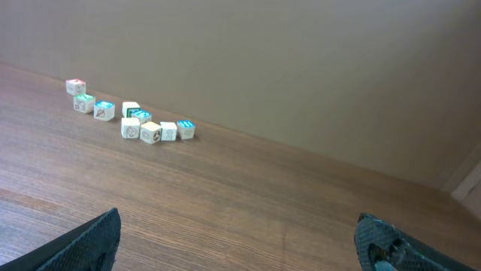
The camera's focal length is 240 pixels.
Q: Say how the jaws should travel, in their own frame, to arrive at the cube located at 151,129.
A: left by 0.171 meters / down by 0.115 meters / forward by 0.361 meters
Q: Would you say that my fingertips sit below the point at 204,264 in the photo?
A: no
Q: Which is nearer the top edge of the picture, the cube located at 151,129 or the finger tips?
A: the cube located at 151,129
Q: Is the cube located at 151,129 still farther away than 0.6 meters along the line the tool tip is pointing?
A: no
